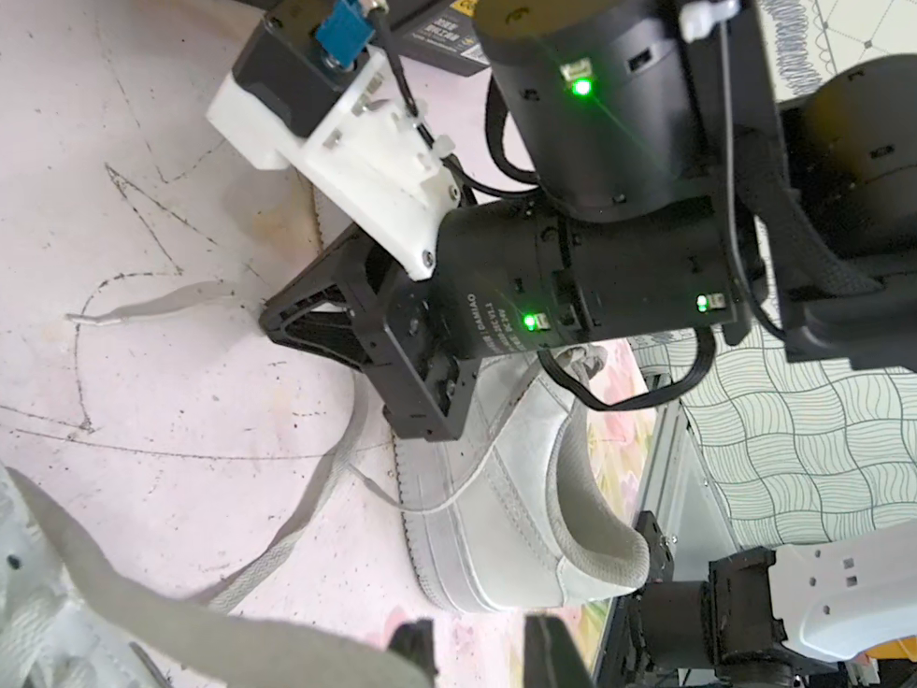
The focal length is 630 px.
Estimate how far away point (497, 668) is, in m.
0.392
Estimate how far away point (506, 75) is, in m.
0.166
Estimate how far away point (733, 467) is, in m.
0.826
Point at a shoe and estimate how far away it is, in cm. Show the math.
Location: (513, 530)
Edges: (407, 543), (589, 463)
Apparent size = √((589 - 407)² + (543 - 463)²) = 199 px
Physical size ≈ 10.9 cm
Depth = focal length · physical size / apparent size = 630 · 10.9 / 199 = 34.5 cm
